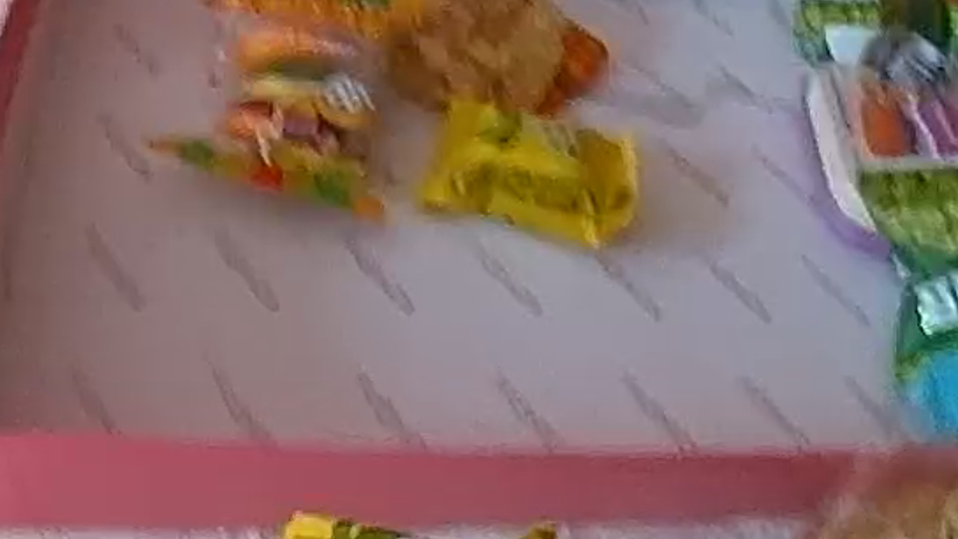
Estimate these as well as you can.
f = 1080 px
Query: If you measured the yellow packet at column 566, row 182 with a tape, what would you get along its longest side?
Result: 4.5 cm.
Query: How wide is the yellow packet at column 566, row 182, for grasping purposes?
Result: 2.4 cm.
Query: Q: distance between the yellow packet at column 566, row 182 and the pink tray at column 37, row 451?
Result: 12.1 cm.
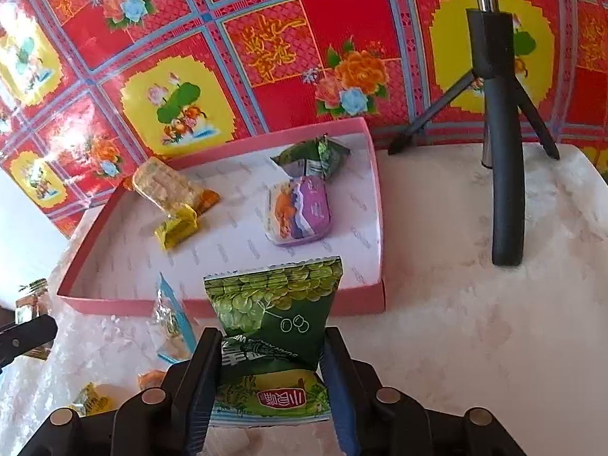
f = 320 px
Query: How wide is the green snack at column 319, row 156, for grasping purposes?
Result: 3.0 cm.
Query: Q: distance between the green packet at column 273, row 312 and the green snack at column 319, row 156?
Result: 17.1 cm.
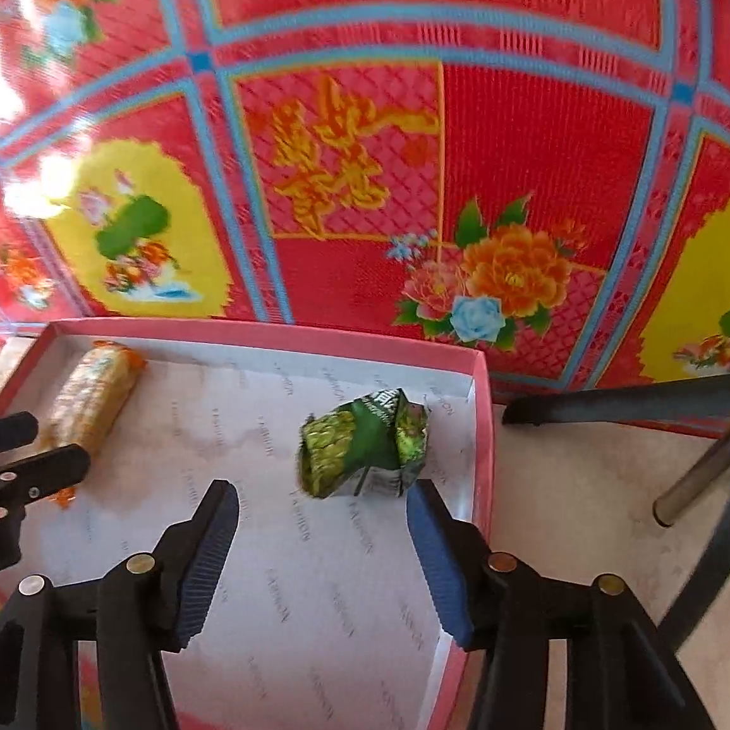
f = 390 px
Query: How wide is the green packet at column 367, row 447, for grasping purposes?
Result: 4.6 cm.
